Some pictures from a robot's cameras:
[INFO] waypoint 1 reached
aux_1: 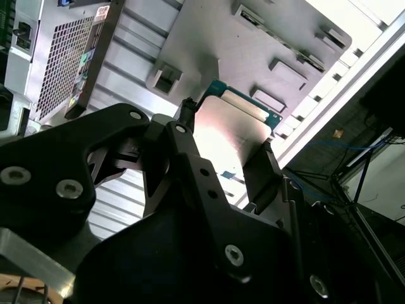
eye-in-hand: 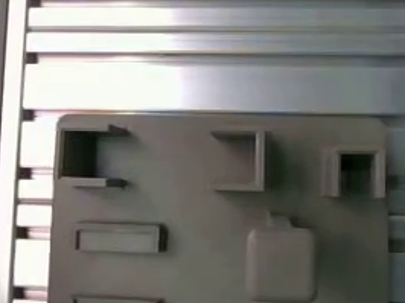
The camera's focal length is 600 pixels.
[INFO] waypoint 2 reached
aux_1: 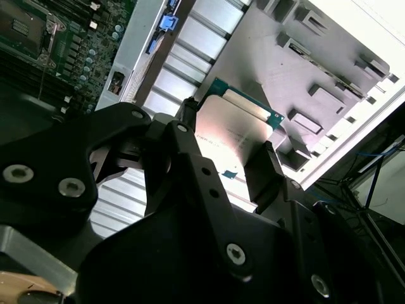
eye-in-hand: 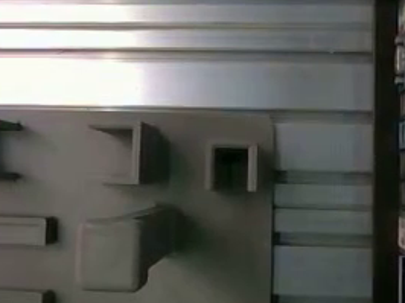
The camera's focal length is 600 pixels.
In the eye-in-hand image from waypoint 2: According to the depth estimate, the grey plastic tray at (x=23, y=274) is 0.40 m from the camera.
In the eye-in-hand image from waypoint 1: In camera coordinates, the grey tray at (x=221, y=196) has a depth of 0.39 m.
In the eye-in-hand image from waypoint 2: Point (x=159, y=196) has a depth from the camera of 0.40 m.
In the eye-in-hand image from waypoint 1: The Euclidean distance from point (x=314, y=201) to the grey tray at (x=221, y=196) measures 0.06 m.
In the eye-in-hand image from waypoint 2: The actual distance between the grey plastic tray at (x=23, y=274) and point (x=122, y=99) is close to 0.13 m.
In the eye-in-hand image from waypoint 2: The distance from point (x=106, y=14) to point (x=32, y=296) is 0.19 m.
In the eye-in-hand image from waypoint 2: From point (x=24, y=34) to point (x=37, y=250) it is 0.15 m.
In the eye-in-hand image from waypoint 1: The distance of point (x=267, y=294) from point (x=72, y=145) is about 0.18 m.
